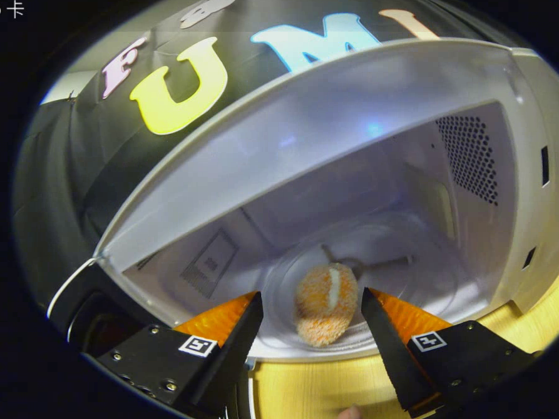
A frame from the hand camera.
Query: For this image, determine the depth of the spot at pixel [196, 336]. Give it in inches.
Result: I'd estimate 3.2 in.
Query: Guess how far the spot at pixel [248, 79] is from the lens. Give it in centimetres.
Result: 37.3 cm, roughly.
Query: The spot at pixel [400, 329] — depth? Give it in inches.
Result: It's about 2.8 in away.
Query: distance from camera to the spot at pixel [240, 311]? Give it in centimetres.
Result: It's about 11.6 cm away.
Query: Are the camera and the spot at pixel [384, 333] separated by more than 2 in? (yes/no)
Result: Yes.
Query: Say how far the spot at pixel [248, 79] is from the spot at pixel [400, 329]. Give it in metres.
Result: Estimated: 0.537 m.
